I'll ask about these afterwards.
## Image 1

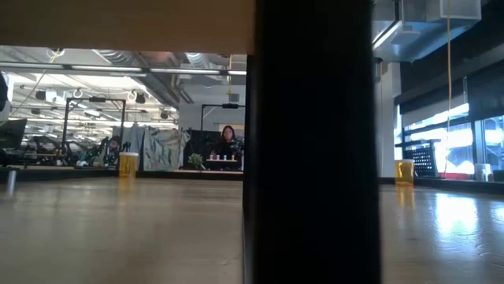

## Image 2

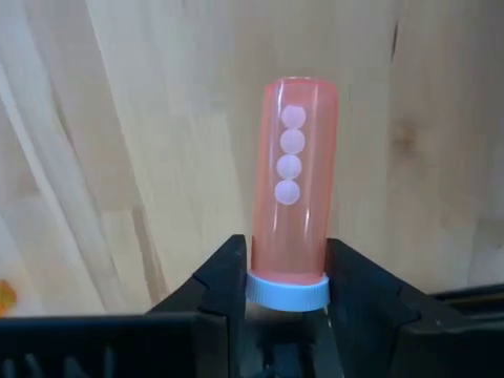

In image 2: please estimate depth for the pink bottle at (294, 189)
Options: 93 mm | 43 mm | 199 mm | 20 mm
93 mm
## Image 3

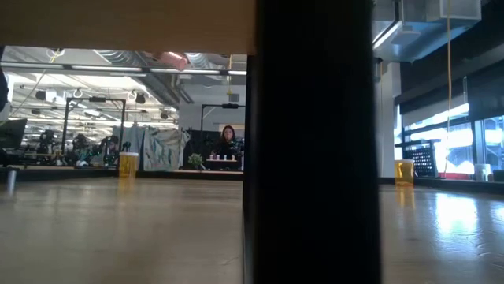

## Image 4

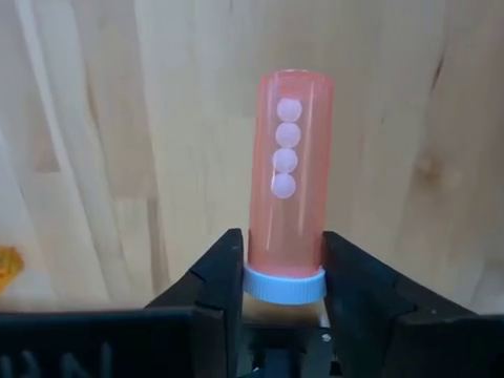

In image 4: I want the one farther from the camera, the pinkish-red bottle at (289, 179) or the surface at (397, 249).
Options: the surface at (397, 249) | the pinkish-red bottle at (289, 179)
the surface at (397, 249)
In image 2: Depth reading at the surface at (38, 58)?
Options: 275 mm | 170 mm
275 mm
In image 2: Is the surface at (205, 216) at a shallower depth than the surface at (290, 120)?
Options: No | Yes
No
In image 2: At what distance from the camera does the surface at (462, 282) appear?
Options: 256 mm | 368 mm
368 mm
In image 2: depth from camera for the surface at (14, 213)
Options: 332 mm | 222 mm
332 mm
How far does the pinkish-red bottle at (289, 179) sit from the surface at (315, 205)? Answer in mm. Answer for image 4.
11 mm
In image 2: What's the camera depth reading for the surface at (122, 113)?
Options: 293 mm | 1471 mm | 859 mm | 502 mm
293 mm
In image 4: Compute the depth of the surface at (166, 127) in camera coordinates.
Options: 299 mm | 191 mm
299 mm
